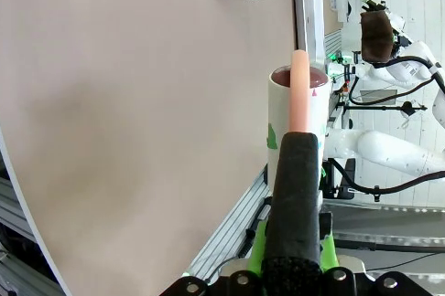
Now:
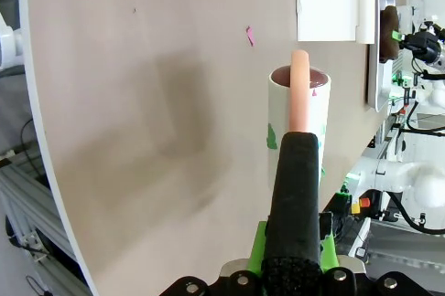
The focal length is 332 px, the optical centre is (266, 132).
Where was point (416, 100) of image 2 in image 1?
[356, 76]
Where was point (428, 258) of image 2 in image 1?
[389, 232]
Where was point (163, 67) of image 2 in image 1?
[86, 2]
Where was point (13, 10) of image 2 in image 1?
out of view
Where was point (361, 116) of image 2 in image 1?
hidden
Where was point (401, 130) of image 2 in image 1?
[346, 107]
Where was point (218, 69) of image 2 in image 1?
[136, 11]
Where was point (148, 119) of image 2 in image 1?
[73, 45]
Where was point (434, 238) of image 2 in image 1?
[393, 213]
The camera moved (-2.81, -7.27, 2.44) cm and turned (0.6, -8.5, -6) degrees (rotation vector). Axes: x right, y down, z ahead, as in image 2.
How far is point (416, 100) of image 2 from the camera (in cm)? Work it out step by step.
Match in image 1: (356, 76)
Lens distortion: too large to triangulate
Depth ≈ 216.9 cm
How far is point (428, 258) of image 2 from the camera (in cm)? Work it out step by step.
Match in image 1: (389, 232)
Lens distortion: too large to triangulate
Depth ≈ 369.1 cm
